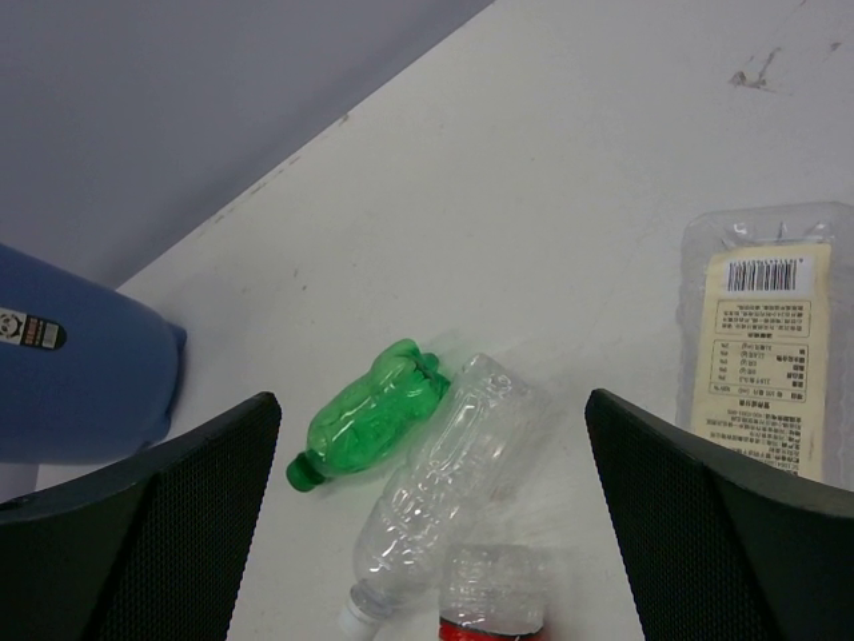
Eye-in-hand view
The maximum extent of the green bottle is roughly 15.8 centimeters.
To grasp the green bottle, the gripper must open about 6.0 centimeters.
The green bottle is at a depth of 39.5 centimeters.
